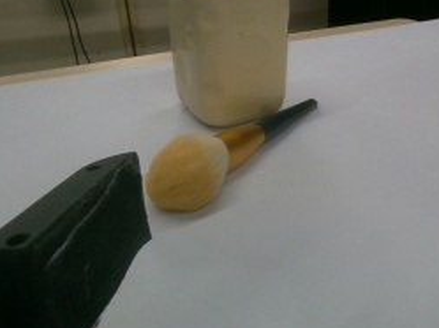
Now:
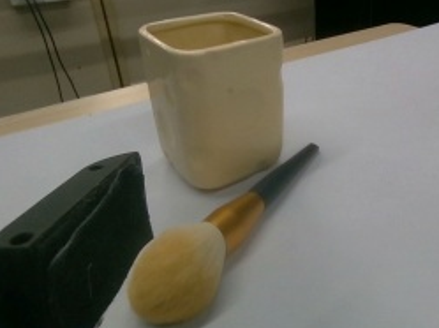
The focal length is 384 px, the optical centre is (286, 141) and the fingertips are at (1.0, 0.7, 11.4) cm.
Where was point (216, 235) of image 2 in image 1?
[222, 145]
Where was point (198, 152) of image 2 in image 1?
[210, 88]
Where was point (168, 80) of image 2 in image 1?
[188, 26]
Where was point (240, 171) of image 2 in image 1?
[245, 112]
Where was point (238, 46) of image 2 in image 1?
out of view
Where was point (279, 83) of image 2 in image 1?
[284, 36]
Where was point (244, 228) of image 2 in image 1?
[246, 150]
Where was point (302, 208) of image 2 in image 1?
[298, 149]
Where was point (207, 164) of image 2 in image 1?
[217, 101]
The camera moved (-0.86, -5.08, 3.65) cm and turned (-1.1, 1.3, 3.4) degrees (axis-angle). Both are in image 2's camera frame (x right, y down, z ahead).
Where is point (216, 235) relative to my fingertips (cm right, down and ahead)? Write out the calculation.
Same point in image 1: (222, 145)
Lens distortion: small
Corrected for the turn = (222, 145) rotated by (1.1, -1.3, -3.4) degrees = (213, 142)
Disparity in y = 142 − 235 = -93 px
Pixels from centre = 142 − 141 = 1 px
Depth = (focal length × move down − pixels from centre × move ahead) ÷ disparity = (384 × (-5.08) − 1 × 3.65) ÷ (-93) = (-1950.72 − 3.65) ÷ (-93) = -1954.37 ÷ (-93) = 21.0 cm
Right of the camera = (x − centre x) × depth ÷ focal length = (216 − 286) × 21.0 ÷ 384 = -3.8 cm
Down from the camera = (y − centre y) × depth ÷ focal length = (235 − 141) × 21.0 ÷ 384 = 5.1 cm
Offset = (right, down, depth) − fingertips = (-3.8, 5.1, 21.0) − (1.0, 0.7, 11.4) = (-4.8, 4.4, 9.6) cm
Between the fingers? no
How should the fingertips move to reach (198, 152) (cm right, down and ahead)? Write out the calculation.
Same point in image 1: (210, 88)
Lens distortion: small
Corrected for the turn = (210, 88) rotated by (1.1, -1.3, -3.4) degrees = (197, 85)
Disparity in y = 85 − 152 = -67 px
Pixels from centre = 85 − 141 = -56 px
Depth = (focal length × move down − pixels from centre × move ahead) ÷ disparity = (384 × (-5.08) − (-56) × 3.65) ÷ (-67) = (-1950.72 − (-204.4)) ÷ (-67) = -1746.32 ÷ (-67) = 26.1 cm
Right of the camera = (x − centre x) × depth ÷ focal length = (198 − 286) × 26.1 ÷ 384 = -6.0 cm
Down from the camera = (y − centre y) × depth ÷ focal length = (152 − 141) × 26.1 ÷ 384 = 0.7 cm
Offset = (right, down, depth) − fingertips = (-6.0, 0.7, 26.1) − (1.0, 0.7, 11.4) = (-7.0, 0.0, 14.7) cm
Between the fingers? no
